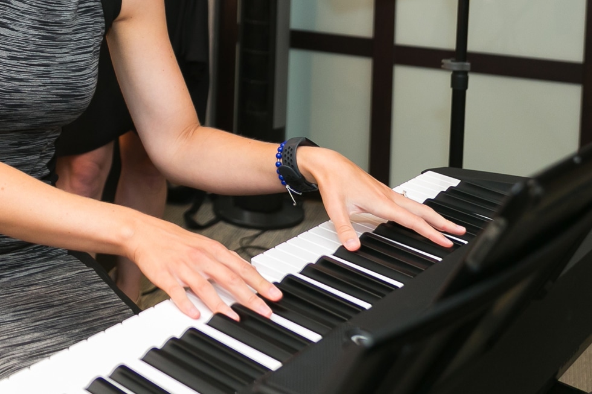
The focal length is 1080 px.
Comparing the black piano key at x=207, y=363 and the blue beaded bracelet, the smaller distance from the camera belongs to the black piano key.
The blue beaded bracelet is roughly 7.4 cm across.
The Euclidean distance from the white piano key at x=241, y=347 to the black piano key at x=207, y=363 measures 3.6 cm.
